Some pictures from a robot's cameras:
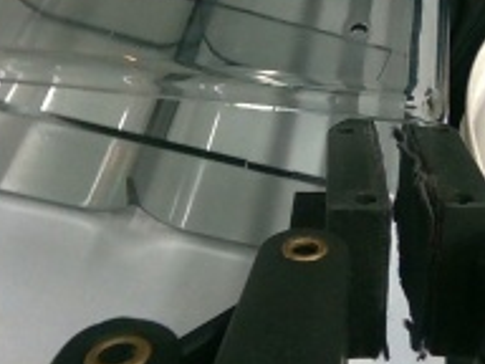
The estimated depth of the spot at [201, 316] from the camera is 0.146 meters.
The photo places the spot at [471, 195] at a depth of 0.072 meters.
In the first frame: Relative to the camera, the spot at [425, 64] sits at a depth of 0.133 meters.
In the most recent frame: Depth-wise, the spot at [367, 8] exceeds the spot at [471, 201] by 0.131 meters.
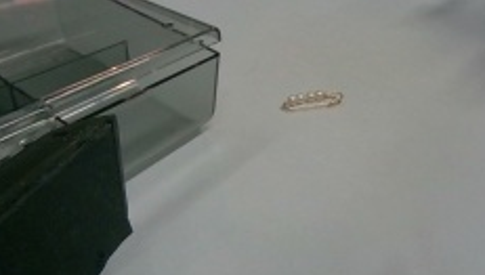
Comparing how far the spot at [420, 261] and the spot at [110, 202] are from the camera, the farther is the spot at [420, 261].
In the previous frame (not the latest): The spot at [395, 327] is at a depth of 0.145 meters.
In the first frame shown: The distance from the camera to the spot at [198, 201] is 0.137 meters.
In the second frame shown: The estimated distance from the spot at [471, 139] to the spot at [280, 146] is 0.111 meters.
